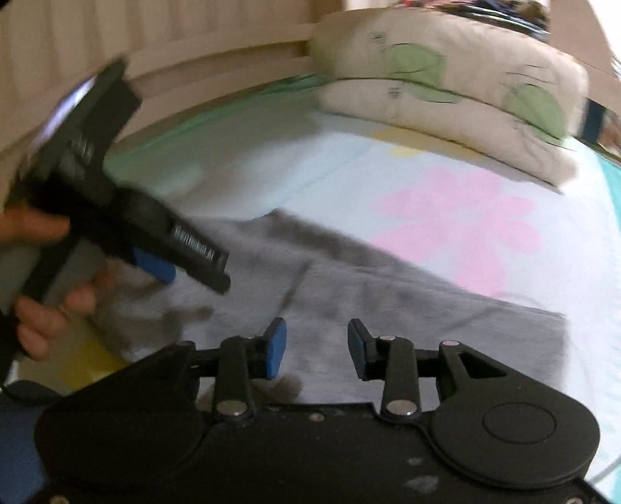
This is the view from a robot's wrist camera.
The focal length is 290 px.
Query: Which of the spot at x=414, y=325 and the spot at x=270, y=91 is the camera farther from?
Result: The spot at x=270, y=91
Query: Which of the spot at x=400, y=99 and the spot at x=521, y=249 is the camera farther from?
Result: The spot at x=400, y=99
Query: Which of the spot at x=491, y=152 and the spot at x=189, y=285 is the camera farther from?
Result: The spot at x=491, y=152
Query: Please report the distance between the lens and the spot at x=202, y=180.
Result: Roughly 20 in
